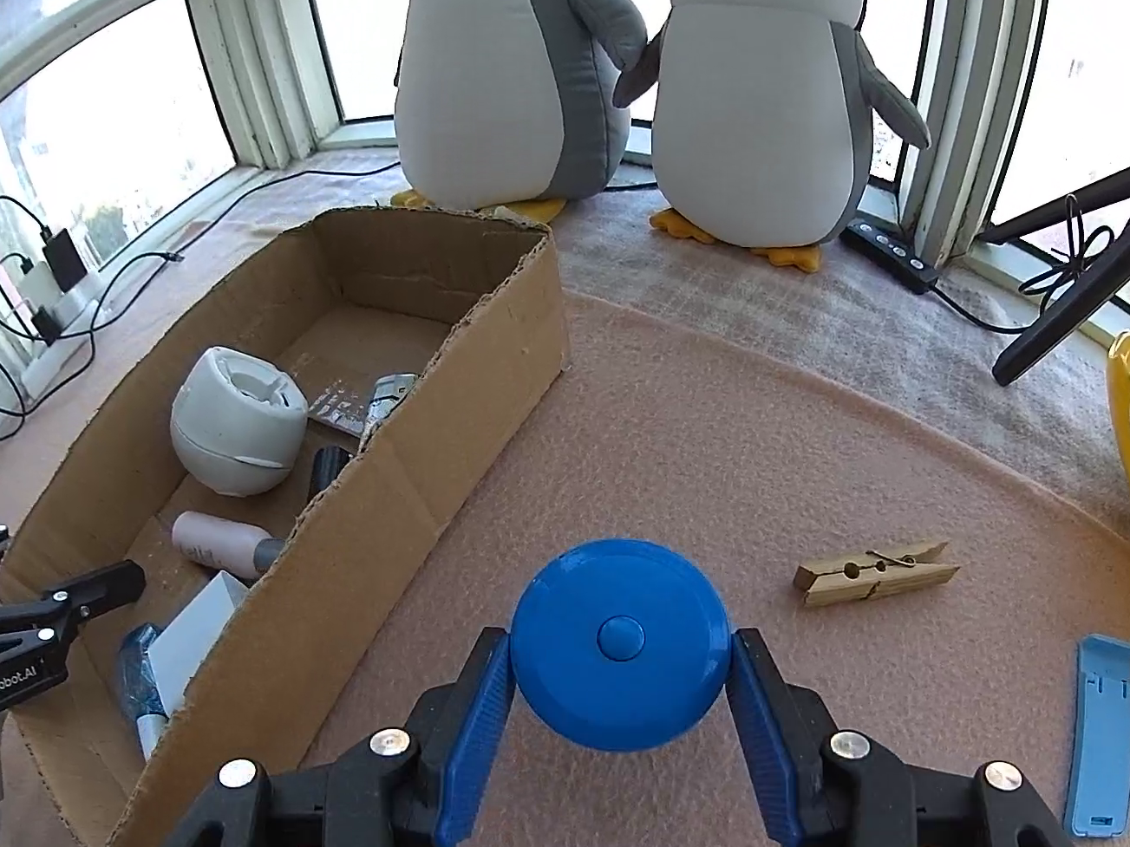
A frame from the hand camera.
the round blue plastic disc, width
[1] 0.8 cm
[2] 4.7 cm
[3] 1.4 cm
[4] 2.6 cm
[2] 4.7 cm
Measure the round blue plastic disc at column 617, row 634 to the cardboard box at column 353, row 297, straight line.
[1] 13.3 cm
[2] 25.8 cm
[2] 25.8 cm
